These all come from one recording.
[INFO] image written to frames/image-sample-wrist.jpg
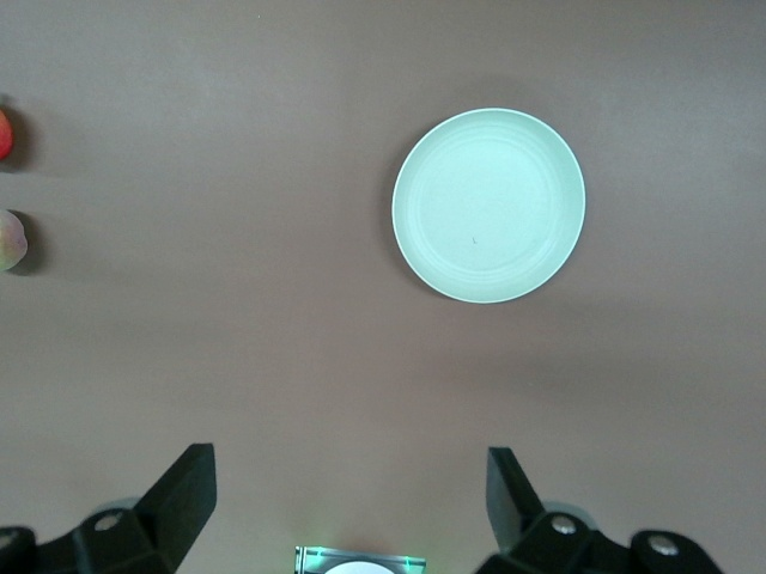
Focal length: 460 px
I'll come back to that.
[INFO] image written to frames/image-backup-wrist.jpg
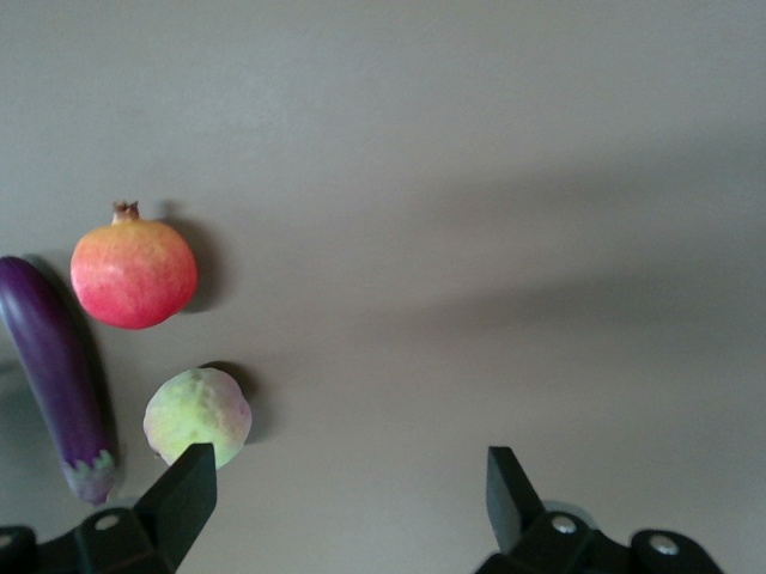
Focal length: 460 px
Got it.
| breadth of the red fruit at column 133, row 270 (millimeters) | 73 |
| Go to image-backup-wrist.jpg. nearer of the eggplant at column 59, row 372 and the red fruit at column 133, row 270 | red fruit |
